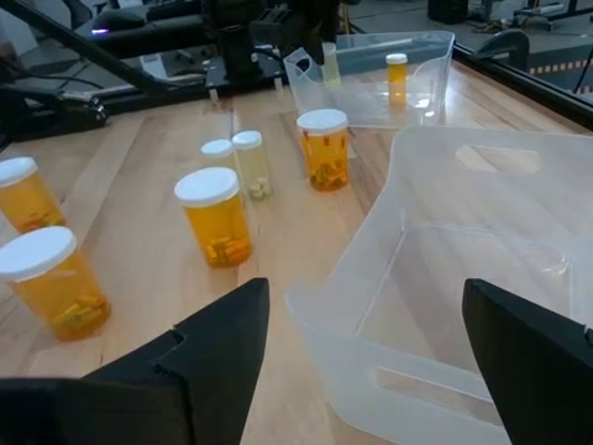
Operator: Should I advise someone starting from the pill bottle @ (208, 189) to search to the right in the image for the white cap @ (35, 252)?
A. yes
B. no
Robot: B
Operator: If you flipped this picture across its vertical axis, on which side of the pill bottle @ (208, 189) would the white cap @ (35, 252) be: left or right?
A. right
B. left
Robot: A
